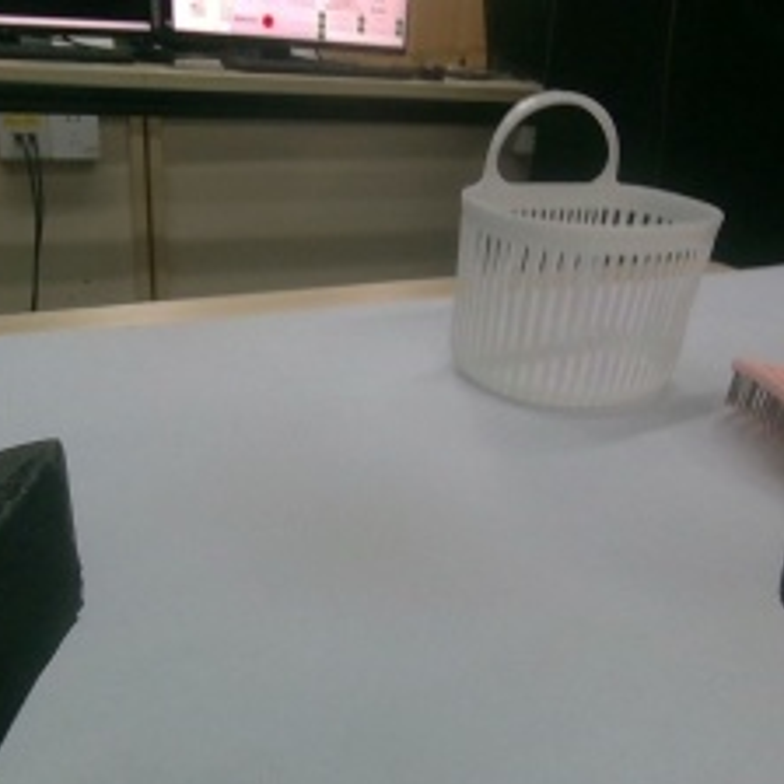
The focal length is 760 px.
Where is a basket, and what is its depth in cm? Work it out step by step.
Pixel: (579, 292)
Opposite edges: (465, 221), (695, 294)
Apparent size = sqrt((695 - 465)^2 + (294 - 221)^2) = 241 px
Real size ≈ 11.9 cm
Distance = focal length * real size / apparent size = 760 * 11.9 / 241 = 37.5 cm
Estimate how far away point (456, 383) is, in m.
0.403
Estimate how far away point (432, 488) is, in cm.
31.0
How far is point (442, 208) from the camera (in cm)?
170.8
